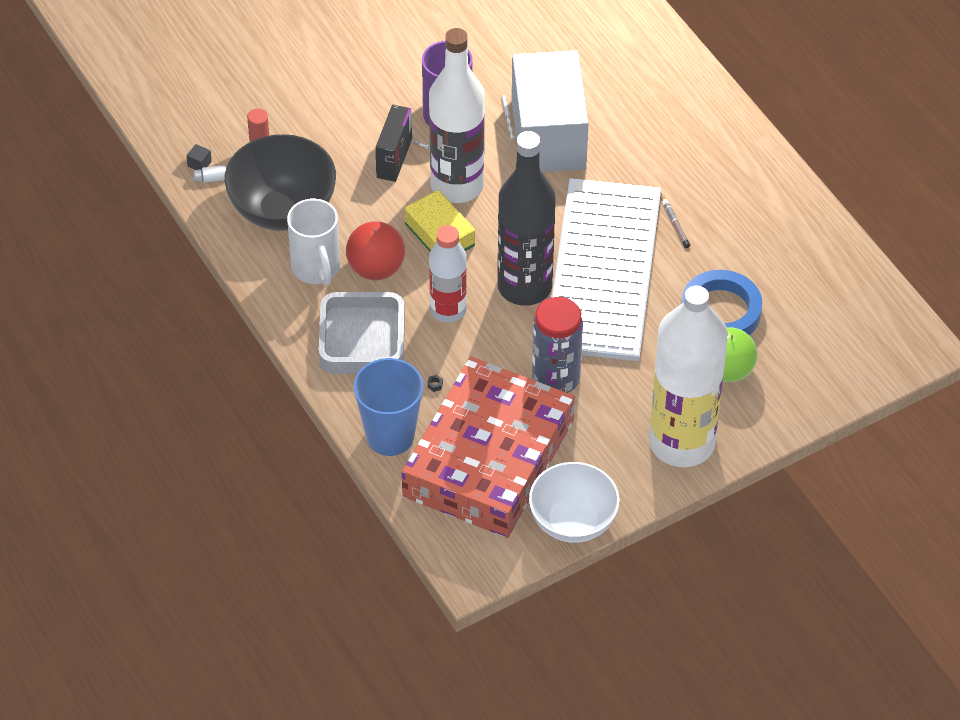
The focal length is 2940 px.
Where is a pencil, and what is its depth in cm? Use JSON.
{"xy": [675, 222], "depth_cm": 410.4}
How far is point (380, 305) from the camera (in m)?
4.015
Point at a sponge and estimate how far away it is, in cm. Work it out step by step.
Pixel: (435, 217)
Endpoints: (421, 242), (457, 210)
Size in pixels = √((457 − 421)² + (242 − 210)²) = 48 px
Physical size ≈ 6.7 cm
Depth = focal length × physical size / size in pixels = 2940 × 6.7 / 48 = 410.4 cm
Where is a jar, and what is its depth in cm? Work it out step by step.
Pixel: (557, 344)
Endpoints: (533, 343), (581, 345)
Size in pixels = √((581 − 533)² + (345 − 343)²) = 48 px
Physical size ≈ 6.3 cm
Depth = focal length × physical size / size in pixels = 2940 × 6.3 / 48 = 385.9 cm
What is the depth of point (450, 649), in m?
4.633
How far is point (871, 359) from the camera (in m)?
3.972
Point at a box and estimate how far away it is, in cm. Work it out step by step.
Pixel: (393, 143)
Endpoints: (380, 178), (407, 107)
Size in pixels = √((407 − 380)² + (178 − 107)²) = 76 px
Physical size ≈ 10.7 cm
Depth = focal length × physical size / size in pixels = 2940 × 10.7 / 76 = 413.9 cm
